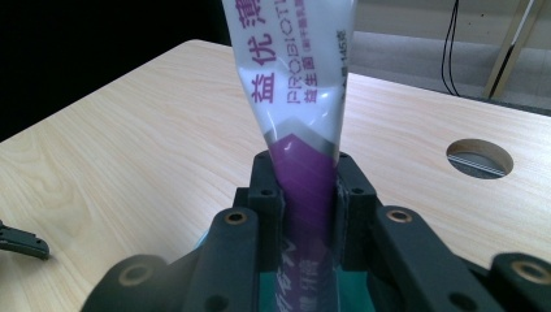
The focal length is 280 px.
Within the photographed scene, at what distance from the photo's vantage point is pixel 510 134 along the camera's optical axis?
0.863 ft

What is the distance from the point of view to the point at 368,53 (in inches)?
59.96

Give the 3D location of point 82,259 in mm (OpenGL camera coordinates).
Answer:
(-172, -93, -250)

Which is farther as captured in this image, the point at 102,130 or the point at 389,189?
the point at 102,130

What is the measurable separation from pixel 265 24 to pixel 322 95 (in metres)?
0.022

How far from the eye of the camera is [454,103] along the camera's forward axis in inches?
12.16

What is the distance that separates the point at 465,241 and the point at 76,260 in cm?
32.0

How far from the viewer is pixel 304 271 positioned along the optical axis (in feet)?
0.283

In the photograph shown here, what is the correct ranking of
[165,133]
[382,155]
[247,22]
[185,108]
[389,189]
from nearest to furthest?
[247,22]
[389,189]
[382,155]
[165,133]
[185,108]

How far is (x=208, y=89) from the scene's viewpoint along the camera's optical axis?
43.0 centimetres

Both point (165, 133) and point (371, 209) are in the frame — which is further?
point (165, 133)

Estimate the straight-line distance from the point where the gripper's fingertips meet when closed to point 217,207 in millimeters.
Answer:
169

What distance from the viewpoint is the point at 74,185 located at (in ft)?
1.070

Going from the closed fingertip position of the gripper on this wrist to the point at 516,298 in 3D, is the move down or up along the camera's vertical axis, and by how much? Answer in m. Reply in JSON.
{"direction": "down", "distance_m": 0.019}

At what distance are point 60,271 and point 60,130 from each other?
0.871 feet

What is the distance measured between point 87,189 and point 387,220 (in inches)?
13.56

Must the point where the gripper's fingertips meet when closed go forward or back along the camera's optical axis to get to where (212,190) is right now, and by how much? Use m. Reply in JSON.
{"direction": "forward", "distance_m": 0.168}

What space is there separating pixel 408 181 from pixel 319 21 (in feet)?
0.718

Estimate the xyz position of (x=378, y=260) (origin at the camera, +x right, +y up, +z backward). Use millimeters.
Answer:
(26, -27, -71)

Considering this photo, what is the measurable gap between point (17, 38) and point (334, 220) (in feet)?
2.755

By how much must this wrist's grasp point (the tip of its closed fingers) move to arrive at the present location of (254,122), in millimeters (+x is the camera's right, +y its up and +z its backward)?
(-35, 47, -236)

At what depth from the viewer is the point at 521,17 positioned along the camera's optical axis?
1018mm

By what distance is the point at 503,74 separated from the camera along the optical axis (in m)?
1.183

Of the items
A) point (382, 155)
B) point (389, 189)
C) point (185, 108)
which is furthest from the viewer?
point (185, 108)

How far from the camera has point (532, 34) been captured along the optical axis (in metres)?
1.043

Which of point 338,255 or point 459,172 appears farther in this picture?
point 459,172

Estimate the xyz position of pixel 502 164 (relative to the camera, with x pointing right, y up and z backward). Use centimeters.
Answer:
(20.6, -0.8, -25.4)
